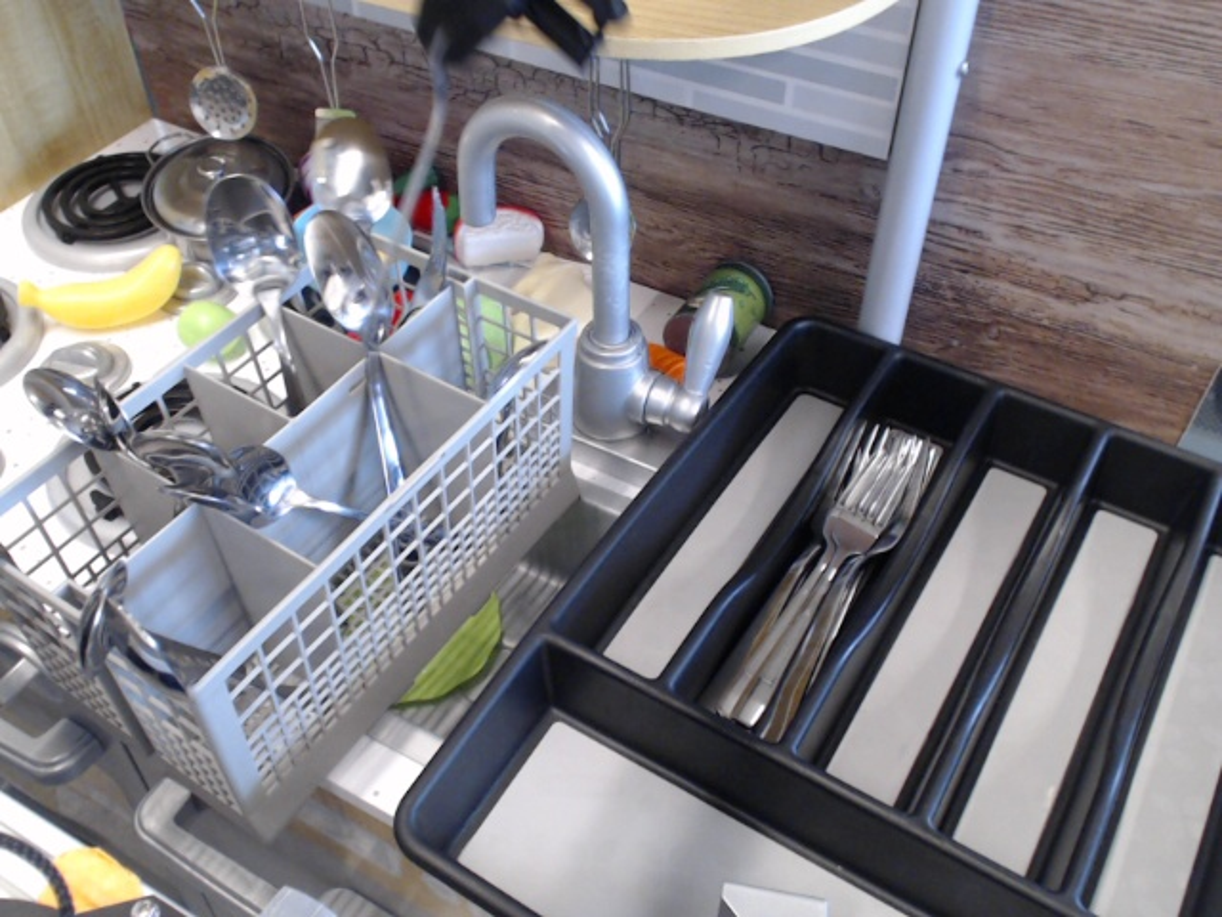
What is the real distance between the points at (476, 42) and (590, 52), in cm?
4.5
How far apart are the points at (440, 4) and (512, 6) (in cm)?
3.6
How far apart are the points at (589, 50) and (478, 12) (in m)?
0.04
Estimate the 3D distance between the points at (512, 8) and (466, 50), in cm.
3.2
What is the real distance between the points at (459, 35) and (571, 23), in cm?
4.5
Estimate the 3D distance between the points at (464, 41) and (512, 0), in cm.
3.3
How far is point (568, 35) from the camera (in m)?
0.42
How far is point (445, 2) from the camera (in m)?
0.44
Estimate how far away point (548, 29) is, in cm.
42.5
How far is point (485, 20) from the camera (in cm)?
42.4
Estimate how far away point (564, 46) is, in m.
0.43
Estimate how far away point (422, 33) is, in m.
0.45
